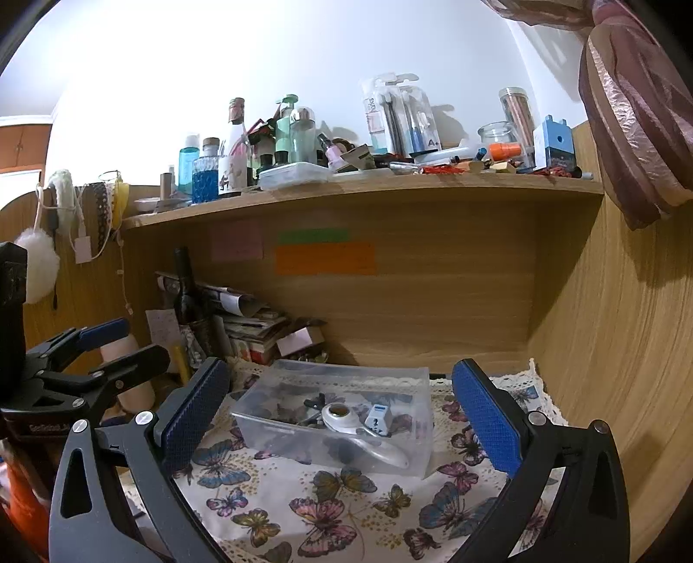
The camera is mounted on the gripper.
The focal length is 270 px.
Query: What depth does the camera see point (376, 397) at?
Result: Approximately 43.3 cm
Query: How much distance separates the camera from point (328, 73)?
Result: Approximately 43.6 cm
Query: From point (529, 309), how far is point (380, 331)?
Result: Approximately 30.9 cm
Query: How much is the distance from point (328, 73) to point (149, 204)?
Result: Approximately 45.6 cm
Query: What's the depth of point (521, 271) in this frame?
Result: Approximately 41.5 cm
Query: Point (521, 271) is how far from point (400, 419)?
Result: Approximately 34.2 cm
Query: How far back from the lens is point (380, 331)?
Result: Approximately 52.3 cm
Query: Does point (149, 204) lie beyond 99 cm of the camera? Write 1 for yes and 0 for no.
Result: 0
